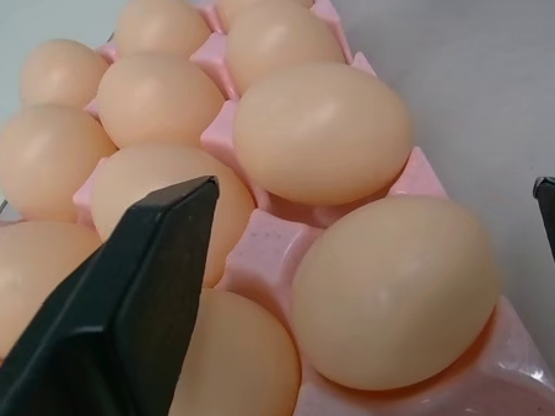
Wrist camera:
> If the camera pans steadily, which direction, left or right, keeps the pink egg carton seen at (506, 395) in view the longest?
Right
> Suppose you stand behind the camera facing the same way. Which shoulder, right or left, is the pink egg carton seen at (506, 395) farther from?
Left
